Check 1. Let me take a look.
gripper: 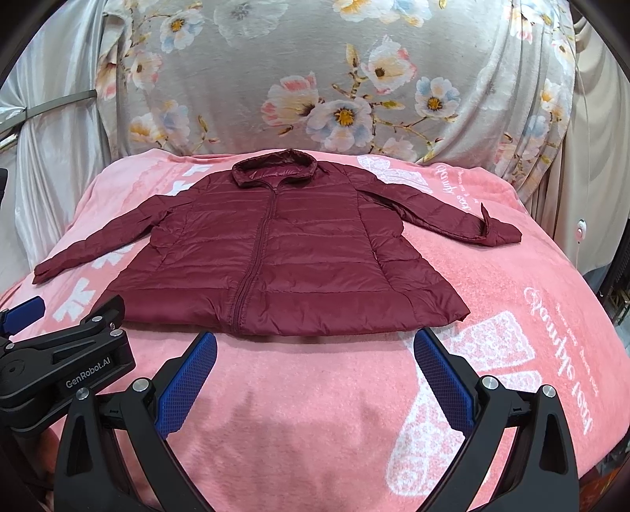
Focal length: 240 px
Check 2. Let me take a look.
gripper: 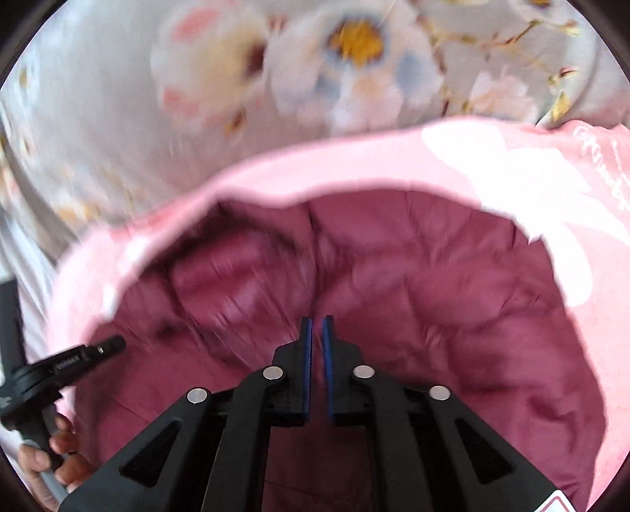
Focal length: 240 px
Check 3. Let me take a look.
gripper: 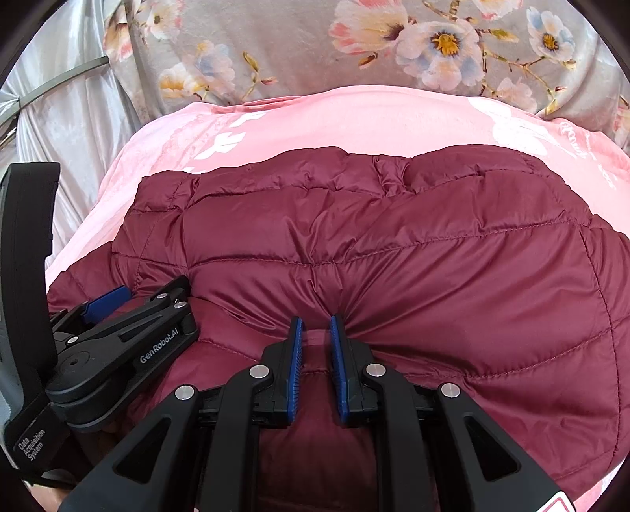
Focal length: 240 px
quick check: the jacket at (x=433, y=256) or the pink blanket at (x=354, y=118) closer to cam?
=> jacket
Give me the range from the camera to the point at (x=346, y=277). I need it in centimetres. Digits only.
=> 12
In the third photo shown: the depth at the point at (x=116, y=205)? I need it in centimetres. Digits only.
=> 40
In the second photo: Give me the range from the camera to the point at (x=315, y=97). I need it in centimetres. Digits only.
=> 26
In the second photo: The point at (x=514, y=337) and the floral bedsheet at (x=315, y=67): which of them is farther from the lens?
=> floral bedsheet at (x=315, y=67)
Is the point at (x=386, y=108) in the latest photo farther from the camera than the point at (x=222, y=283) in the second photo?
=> Yes.
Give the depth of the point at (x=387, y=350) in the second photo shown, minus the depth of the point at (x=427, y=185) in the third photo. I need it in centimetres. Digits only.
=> -4
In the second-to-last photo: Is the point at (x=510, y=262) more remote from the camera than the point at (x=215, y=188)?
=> No.
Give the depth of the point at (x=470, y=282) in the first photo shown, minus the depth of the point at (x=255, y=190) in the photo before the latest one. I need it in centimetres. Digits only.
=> 5
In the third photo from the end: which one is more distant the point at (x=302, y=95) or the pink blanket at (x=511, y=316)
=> point at (x=302, y=95)
